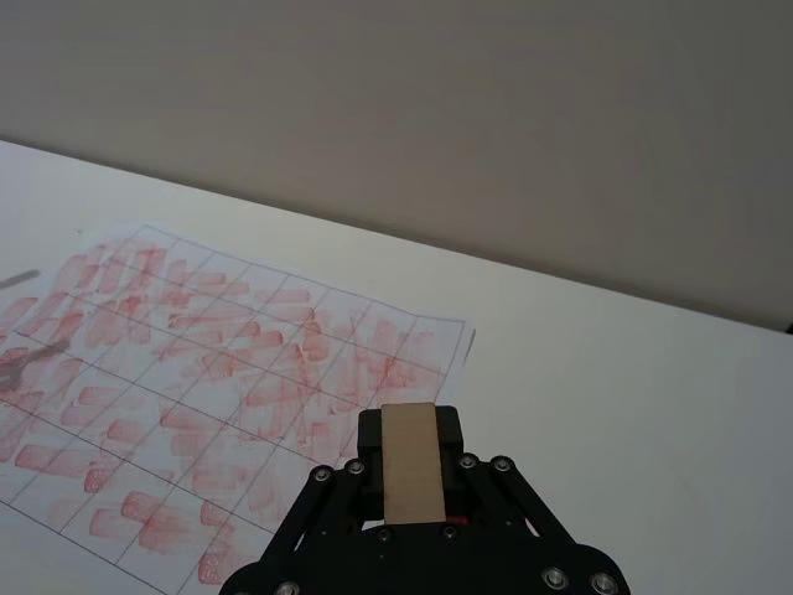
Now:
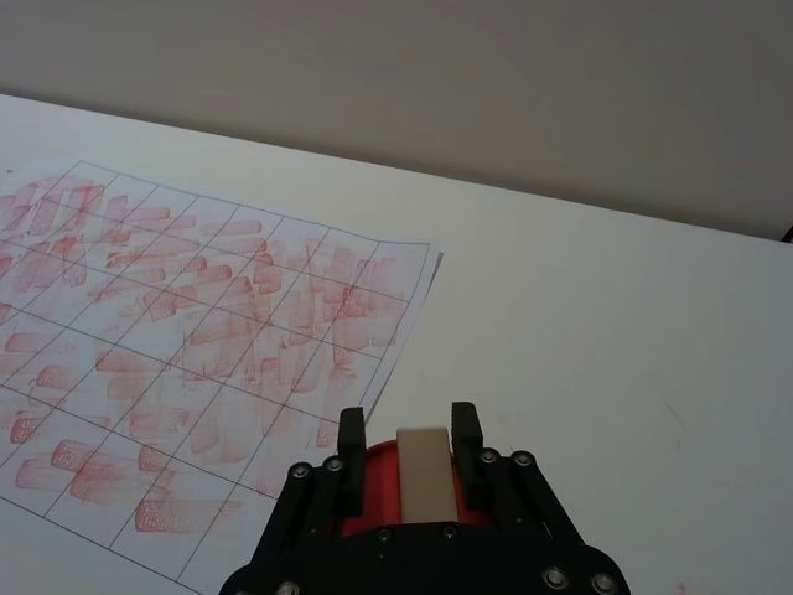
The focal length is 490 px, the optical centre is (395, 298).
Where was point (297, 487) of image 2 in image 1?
on the gripper
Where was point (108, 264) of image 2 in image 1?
[170, 325]
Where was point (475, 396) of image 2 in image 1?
hidden
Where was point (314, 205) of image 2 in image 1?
[357, 278]
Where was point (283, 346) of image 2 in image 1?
[331, 412]
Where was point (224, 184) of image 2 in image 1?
[275, 253]
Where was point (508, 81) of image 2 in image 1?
[540, 181]
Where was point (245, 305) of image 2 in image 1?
[296, 371]
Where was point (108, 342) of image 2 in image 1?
[171, 400]
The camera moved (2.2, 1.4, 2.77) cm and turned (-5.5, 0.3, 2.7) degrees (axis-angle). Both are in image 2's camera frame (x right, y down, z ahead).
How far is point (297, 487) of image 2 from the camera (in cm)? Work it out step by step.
Same point in image 1: it moves with the camera, so can't triangulate
Depth ≈ 13.9 cm
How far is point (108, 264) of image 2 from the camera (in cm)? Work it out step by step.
Same point in image 1: (170, 325)
Lens distortion: small
Corrected for the turn = (170, 325) rotated by (5.5, -0.3, -2.7) degrees = (168, 289)
Parallax in x = 168 - 108 = 60 px
Pixels from centre = 168 - 395 = -227 px
Depth = (focal length * move right - pixels from centre * move ahead) / parallax = (490 * 2.2 - (-227) * 2.77) / 60 = (1078 - (-628.79)) / 60 = 1706.79 / 60 = 28.4 cm
